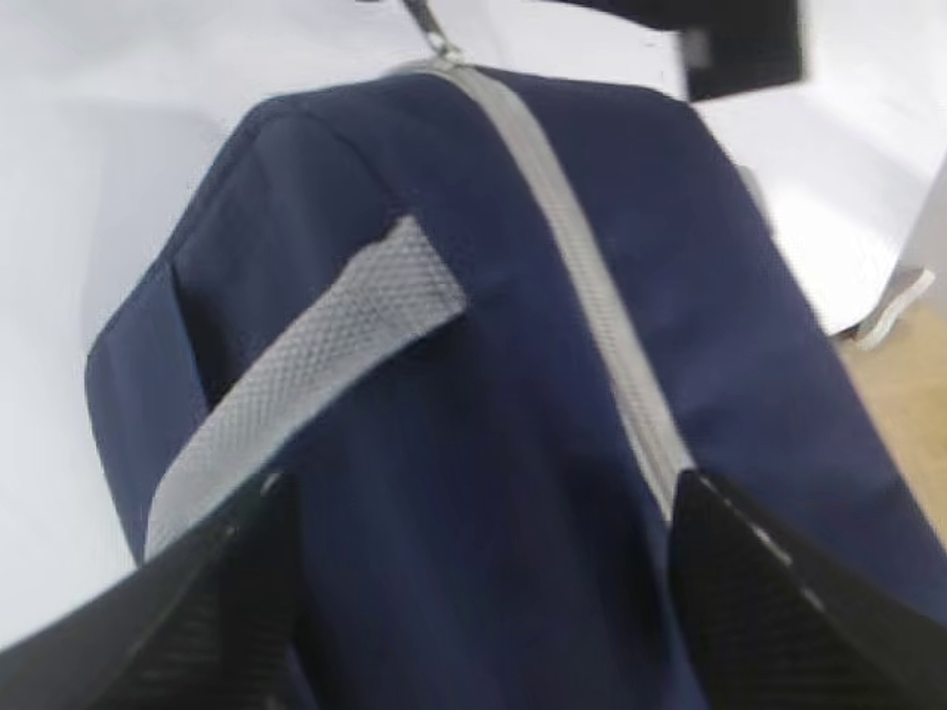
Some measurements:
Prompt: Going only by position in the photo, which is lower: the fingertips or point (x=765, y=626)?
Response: point (x=765, y=626)

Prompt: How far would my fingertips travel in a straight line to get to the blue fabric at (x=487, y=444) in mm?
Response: 17 mm

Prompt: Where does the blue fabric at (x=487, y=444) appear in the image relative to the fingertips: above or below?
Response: above

